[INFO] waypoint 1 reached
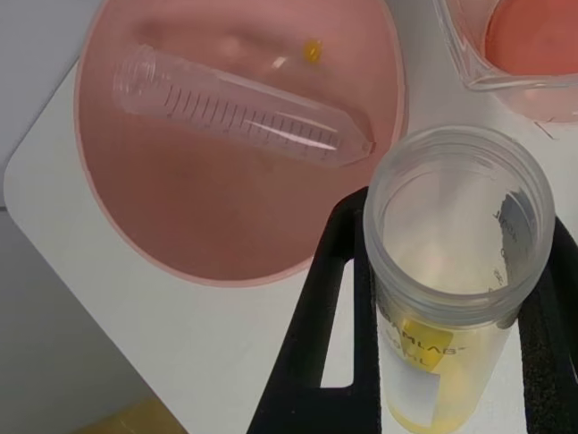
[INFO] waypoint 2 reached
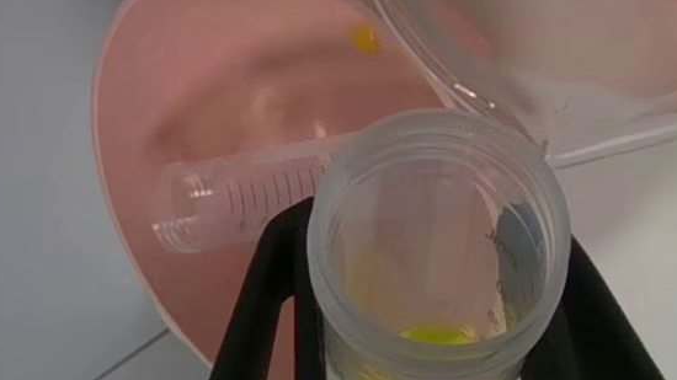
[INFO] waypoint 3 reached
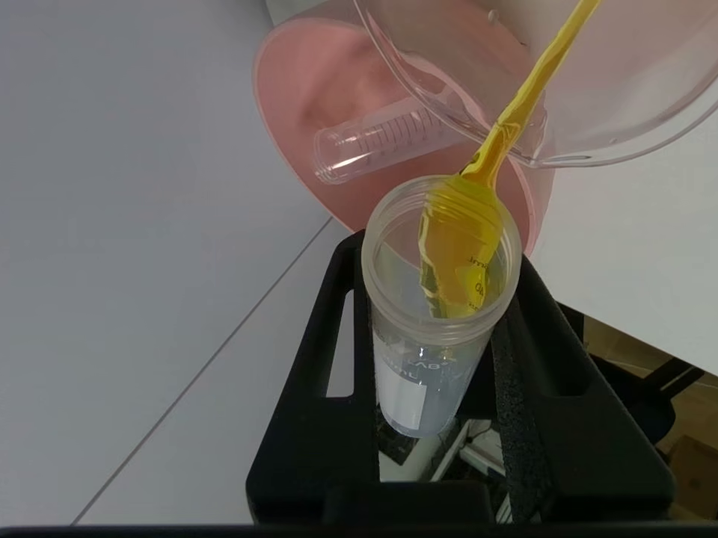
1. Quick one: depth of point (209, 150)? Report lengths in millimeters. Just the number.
313
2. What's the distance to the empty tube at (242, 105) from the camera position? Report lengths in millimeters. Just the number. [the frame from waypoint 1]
275
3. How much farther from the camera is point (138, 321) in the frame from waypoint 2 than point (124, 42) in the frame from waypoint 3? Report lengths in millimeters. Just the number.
180
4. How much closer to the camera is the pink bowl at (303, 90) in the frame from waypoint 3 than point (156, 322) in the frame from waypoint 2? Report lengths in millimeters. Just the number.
189
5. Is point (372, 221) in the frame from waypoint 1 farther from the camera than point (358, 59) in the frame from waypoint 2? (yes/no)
no
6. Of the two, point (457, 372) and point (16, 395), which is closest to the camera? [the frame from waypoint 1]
point (457, 372)
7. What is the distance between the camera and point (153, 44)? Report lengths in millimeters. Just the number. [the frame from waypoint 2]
248
